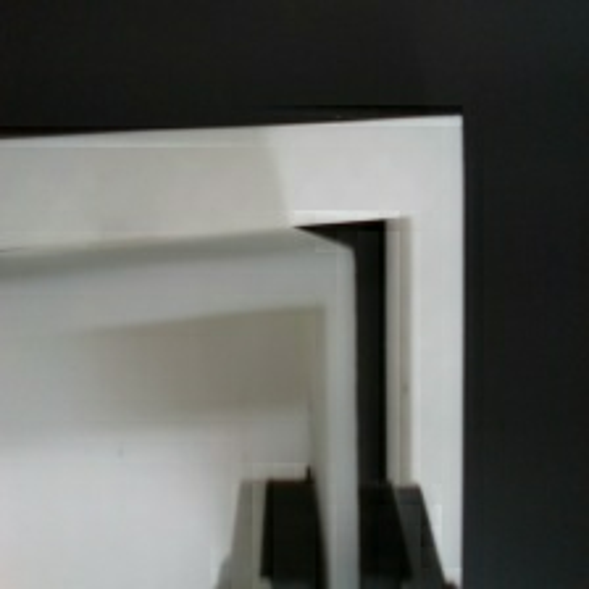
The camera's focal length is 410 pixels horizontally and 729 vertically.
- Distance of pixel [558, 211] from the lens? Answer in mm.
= 195
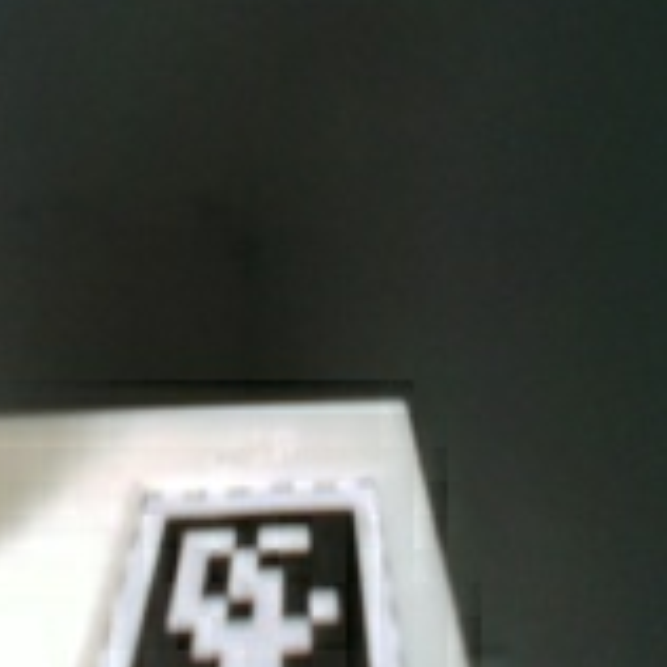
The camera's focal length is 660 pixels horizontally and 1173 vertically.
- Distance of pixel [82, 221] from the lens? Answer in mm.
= 133
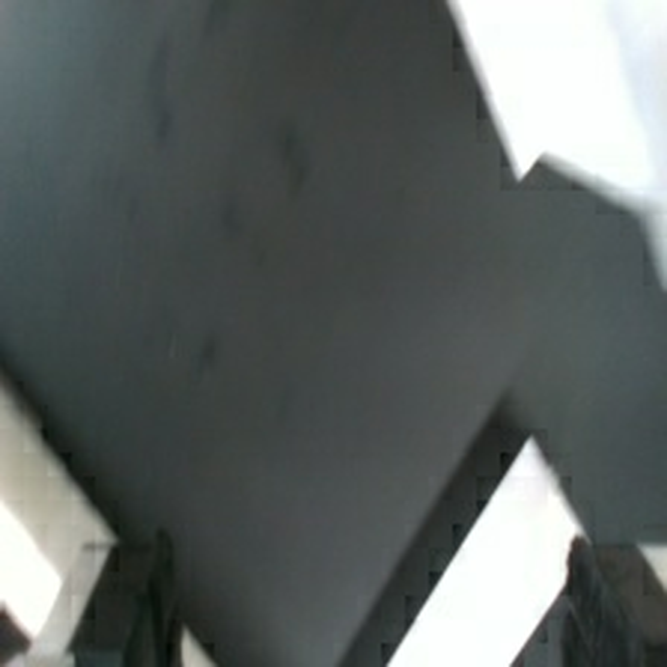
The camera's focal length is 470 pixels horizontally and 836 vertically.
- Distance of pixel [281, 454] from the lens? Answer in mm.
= 219
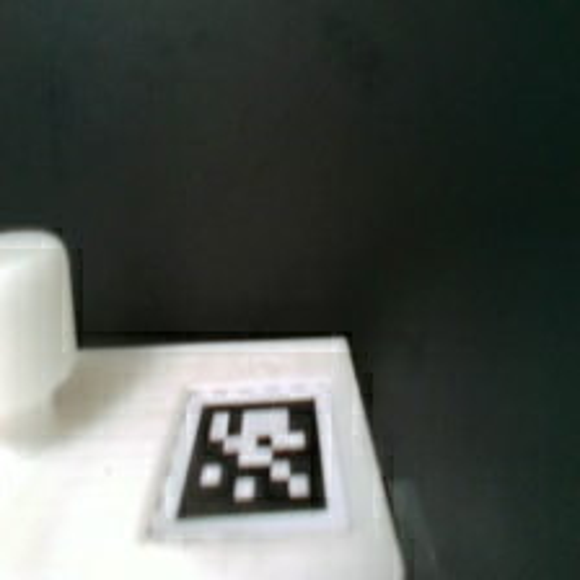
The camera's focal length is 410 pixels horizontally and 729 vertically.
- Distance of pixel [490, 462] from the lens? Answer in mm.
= 105
